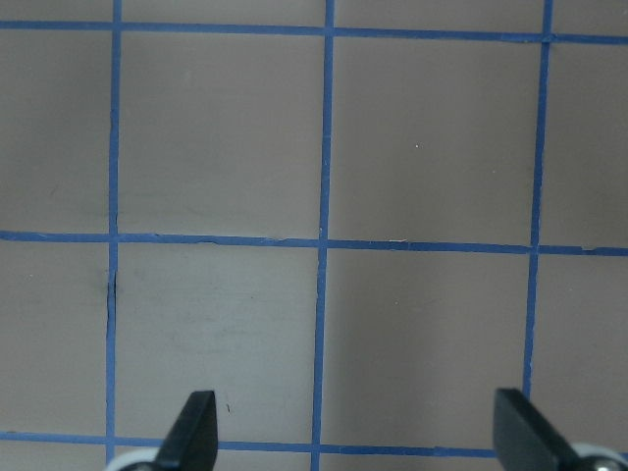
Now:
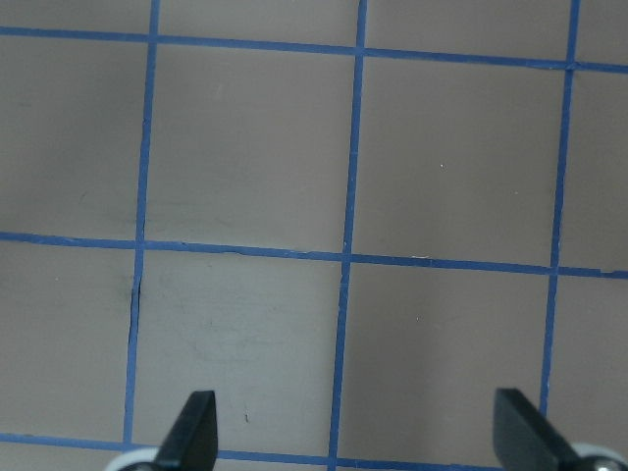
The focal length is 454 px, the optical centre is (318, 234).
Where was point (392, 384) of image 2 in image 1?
[373, 369]
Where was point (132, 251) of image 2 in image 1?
[106, 245]
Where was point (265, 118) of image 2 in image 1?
[235, 104]
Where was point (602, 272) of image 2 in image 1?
[584, 249]
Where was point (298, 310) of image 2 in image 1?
[276, 298]
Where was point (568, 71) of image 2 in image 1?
[544, 43]
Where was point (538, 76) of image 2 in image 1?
[513, 50]
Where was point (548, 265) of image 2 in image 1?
[528, 244]
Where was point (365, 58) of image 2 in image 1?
[335, 38]
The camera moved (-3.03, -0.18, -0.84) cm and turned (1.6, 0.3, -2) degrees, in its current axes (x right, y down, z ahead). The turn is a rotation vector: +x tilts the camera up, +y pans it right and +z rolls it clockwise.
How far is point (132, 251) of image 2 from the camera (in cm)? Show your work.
In image 1: (106, 245)
Lens distortion: small
Without the rotation = (106, 245) rotated by (-1.6, -0.3, 2) degrees = (102, 250)
Parallax in x = 102 - 132 = -30 px
Pixels from centre = 102 - 318 = -216 px
Depth = (focal length * move right - pixels from centre * move ahead) / parallax = (454 * (-3.03) - (-216) * (-0.84)) / (-30) = (-1375.62 - 181.44) / (-30) = -1557.06 / (-30) = 51.9 cm
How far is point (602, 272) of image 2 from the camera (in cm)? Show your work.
In image 1: (584, 249)
Lens distortion: small
Without the rotation = (584, 249) rotated by (-1.6, -0.3, 2) degrees = (580, 271)
Parallax in x = 580 - 602 = -22 px
Pixels from centre = 580 - 318 = 262 px
Depth = (focal length * move right - pixels from centre * move ahead) / parallax = (454 * (-3.03) - 262 * (-0.84)) / (-22) = (-1375.62 - (-220.08)) / (-22) = -1155.54 / (-22) = 52.5 cm
